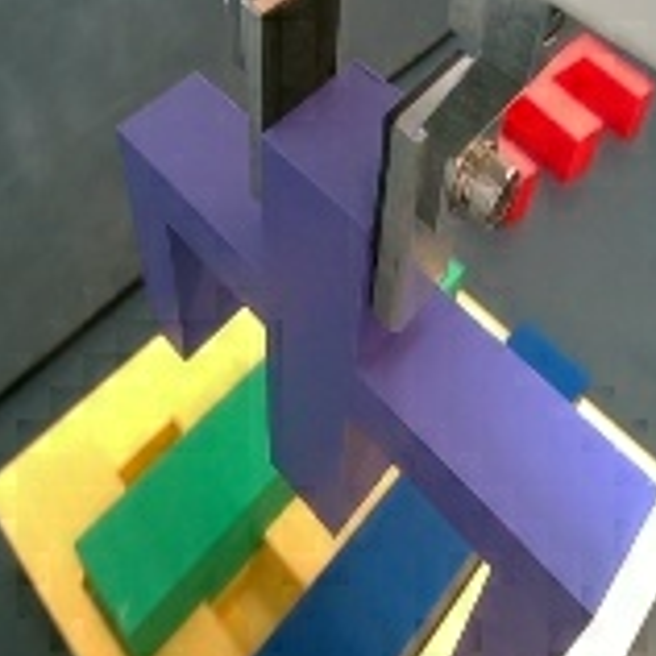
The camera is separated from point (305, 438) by 199mm.
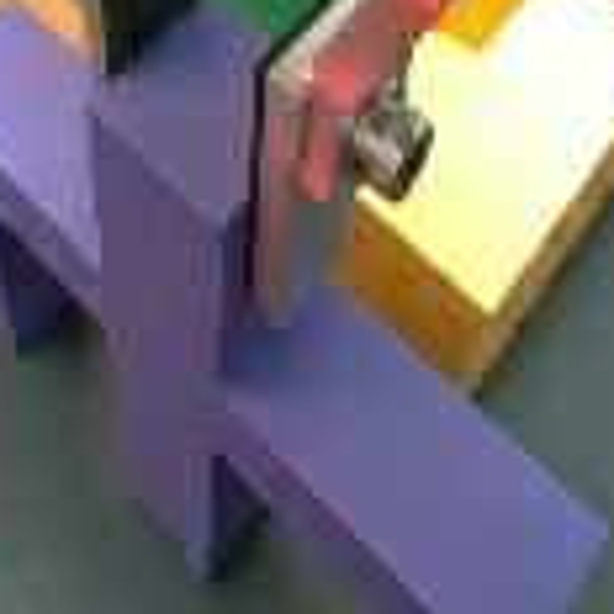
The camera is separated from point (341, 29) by 118mm.
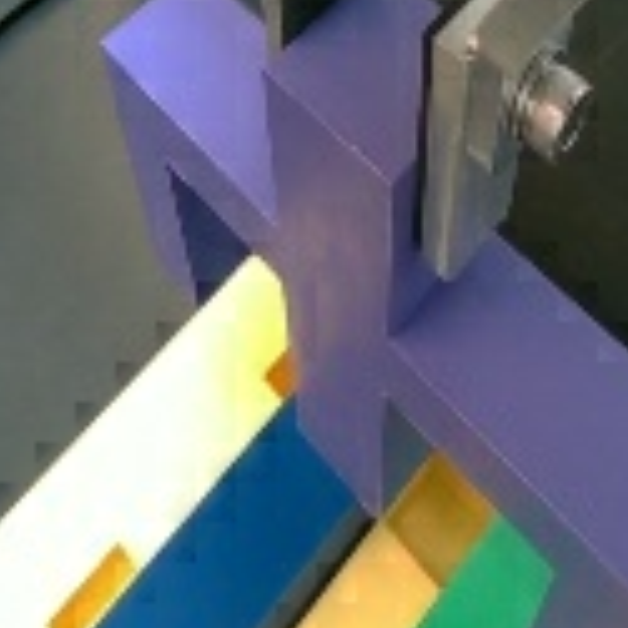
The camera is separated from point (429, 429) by 164mm.
